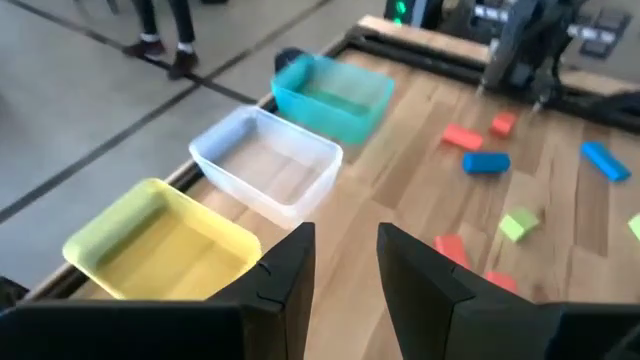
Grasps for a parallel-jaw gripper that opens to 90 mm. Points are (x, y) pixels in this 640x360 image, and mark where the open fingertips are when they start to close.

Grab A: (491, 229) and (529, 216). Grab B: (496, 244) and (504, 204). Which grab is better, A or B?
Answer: A

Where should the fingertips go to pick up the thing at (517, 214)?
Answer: [[494, 235], [542, 230]]

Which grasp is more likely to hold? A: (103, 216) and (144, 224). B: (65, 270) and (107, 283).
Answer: A

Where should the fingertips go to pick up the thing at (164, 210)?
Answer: [[172, 217], [196, 196]]

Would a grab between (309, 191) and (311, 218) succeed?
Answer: No

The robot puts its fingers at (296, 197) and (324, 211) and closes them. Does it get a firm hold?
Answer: Yes

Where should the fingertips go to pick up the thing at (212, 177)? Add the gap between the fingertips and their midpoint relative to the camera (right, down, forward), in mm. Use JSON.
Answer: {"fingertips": [[222, 200], [243, 177]], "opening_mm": 44, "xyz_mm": [-119, 8, 432]}

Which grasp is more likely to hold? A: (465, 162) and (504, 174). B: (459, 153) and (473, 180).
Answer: B

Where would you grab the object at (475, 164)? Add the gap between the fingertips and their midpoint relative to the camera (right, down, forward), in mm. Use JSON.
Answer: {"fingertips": [[455, 156], [513, 175]], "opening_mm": 89, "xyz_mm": [251, -27, 502]}

